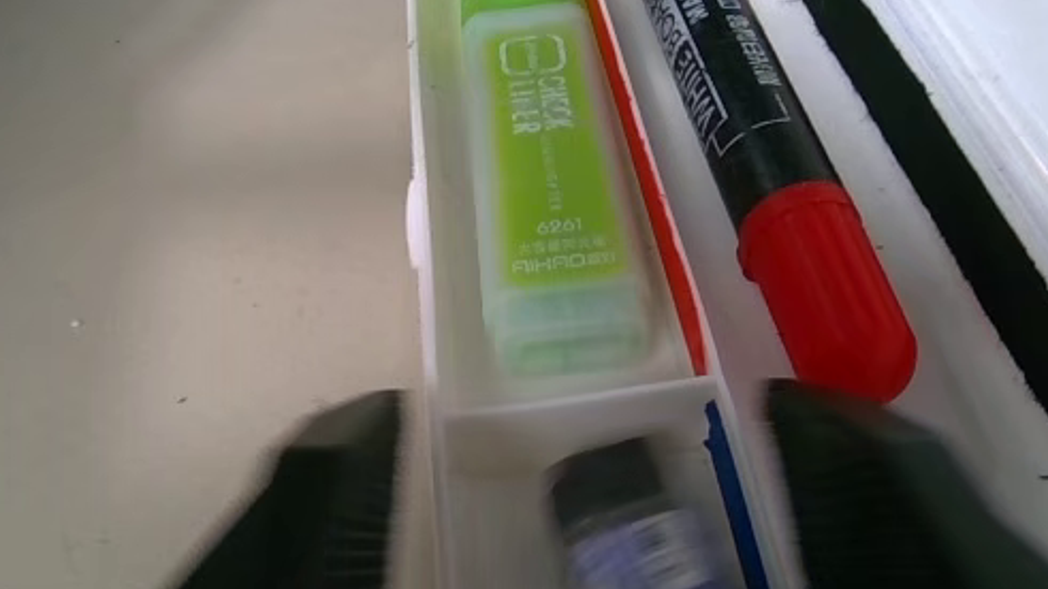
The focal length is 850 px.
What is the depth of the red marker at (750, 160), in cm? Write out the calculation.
True size: about 1.7 cm
Edges: (717, 178), (812, 130)
Size in the image = sqrt((812 - 717)^2 + (178 - 130)^2) = 106 px
Depth = focal length * true size / size in the image = 850 * 1.7 / 106 = 13.6 cm
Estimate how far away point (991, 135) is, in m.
0.13
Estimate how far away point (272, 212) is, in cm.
16.7
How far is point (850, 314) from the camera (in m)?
0.12
